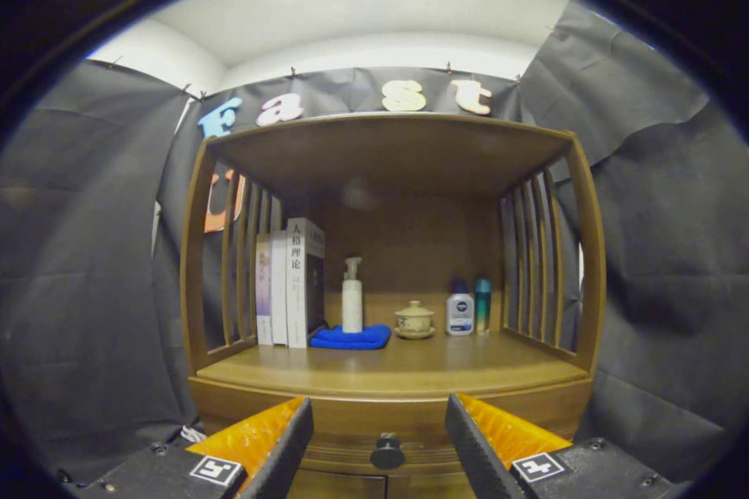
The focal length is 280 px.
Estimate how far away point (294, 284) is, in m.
0.48
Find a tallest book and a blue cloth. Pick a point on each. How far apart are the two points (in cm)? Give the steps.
Tallest book: pixel (306, 233), depth ≈ 48.4 cm
Blue cloth: pixel (367, 340), depth ≈ 49.2 cm
Offset across the image ≈ 25.0 cm
Depth offset = 49.2 - 48.4 = 0.8 cm
Straight-line distance = sqrt(offset across the image^2 + depth offset^2) = sqrt(25.0^2 + 0.8^2) = 25.0 cm
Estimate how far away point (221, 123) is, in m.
0.90
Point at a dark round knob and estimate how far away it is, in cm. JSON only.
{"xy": [386, 456], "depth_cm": 22.4}
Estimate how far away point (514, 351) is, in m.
0.43
